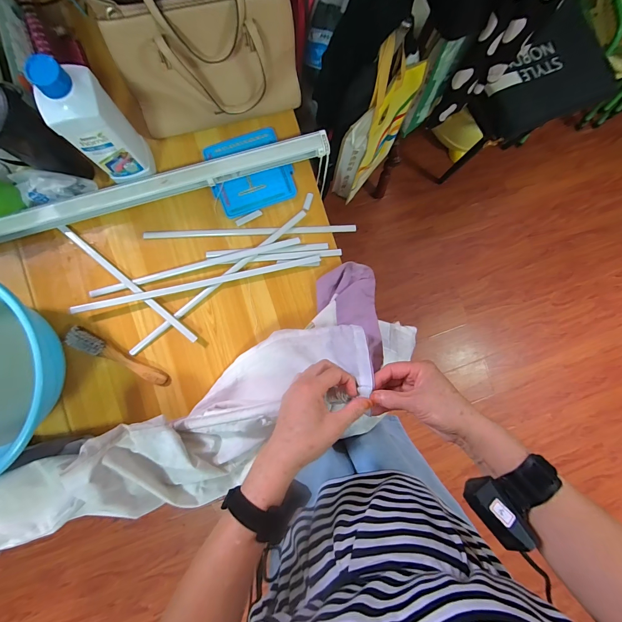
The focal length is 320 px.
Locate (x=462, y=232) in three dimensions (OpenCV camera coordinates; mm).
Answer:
(666, -345, 1390)

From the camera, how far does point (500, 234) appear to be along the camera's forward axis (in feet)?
4.54

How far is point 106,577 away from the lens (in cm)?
120.3

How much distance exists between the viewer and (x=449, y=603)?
246mm

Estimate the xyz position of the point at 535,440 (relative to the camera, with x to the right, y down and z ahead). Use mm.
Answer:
(957, 552, 1353)

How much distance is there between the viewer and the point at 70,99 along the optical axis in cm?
42.5

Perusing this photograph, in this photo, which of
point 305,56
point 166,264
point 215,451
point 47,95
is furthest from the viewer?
point 305,56

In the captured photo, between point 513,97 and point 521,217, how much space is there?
59.6 centimetres

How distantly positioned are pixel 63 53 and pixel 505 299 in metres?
1.62

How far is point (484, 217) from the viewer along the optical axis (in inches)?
53.70

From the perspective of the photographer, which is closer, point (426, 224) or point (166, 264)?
point (166, 264)

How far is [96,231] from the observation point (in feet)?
2.01

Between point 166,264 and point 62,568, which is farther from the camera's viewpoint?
point 62,568

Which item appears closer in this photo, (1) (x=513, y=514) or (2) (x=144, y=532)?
(1) (x=513, y=514)

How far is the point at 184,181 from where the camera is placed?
0.60 meters

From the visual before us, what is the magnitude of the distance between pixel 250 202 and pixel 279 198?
0.190 ft

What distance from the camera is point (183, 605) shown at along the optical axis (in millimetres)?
300

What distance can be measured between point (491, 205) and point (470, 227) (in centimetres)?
11.6

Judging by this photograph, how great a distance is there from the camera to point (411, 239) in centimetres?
133.5

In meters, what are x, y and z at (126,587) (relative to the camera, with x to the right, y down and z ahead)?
(-0.713, 1.073, 1.227)

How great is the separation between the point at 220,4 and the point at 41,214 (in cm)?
45.7

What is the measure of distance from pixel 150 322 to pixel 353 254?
2.953 ft

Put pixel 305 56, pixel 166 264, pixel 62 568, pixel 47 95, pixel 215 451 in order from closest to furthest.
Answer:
1. pixel 47 95
2. pixel 215 451
3. pixel 166 264
4. pixel 305 56
5. pixel 62 568
